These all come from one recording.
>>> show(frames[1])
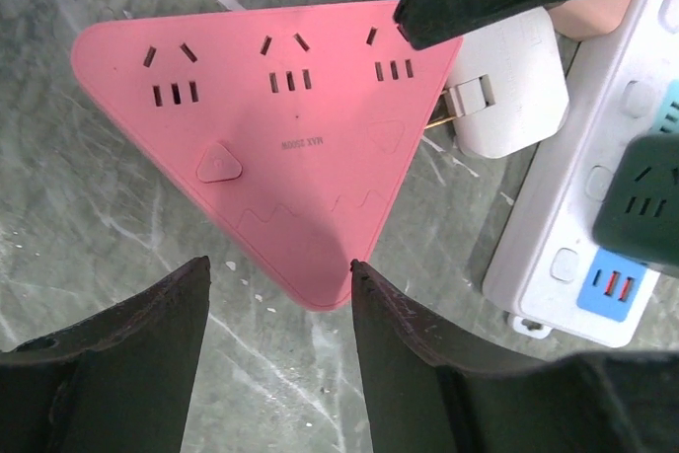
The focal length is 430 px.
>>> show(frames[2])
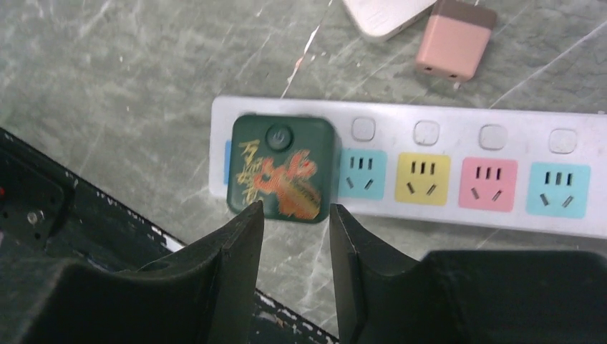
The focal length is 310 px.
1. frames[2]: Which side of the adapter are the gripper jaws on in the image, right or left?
Left
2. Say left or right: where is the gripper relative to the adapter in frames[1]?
Left
